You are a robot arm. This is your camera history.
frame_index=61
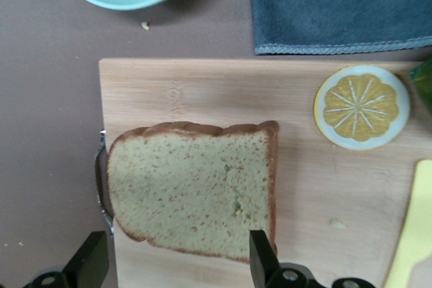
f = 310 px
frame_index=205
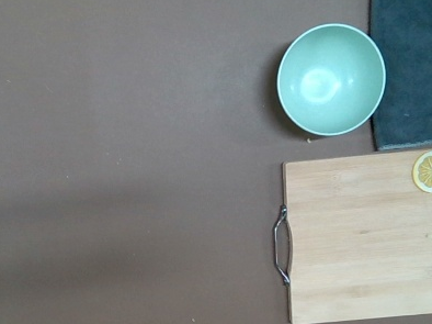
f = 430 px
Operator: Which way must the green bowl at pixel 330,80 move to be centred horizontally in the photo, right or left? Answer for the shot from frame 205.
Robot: left
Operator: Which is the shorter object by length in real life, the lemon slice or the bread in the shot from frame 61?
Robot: the lemon slice
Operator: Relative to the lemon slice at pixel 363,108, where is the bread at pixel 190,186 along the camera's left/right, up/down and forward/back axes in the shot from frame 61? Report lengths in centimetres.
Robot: 11.7 cm left / 6.0 cm down / 3.8 cm forward
